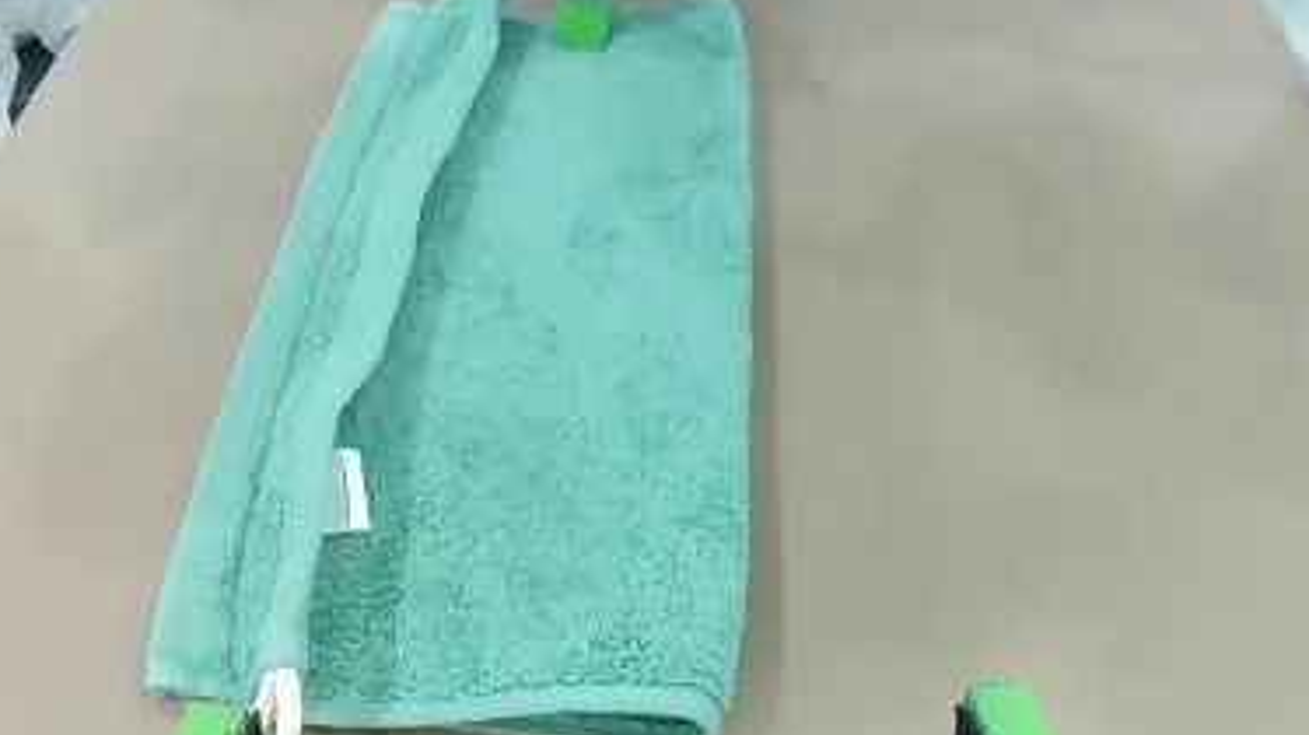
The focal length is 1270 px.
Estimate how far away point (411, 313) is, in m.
0.430
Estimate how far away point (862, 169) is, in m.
0.491
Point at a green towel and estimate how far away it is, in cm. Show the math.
Location: (509, 299)
Edge pixels: (250, 331), (747, 384)
Apparent span = √((747 - 250)² + (384 - 331)²) = 500 px
Real span ≈ 16.9 cm
Distance from the camera = focal length × real span / apparent span = 1270 × 16.9 / 500 = 42.9 cm
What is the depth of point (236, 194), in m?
0.474
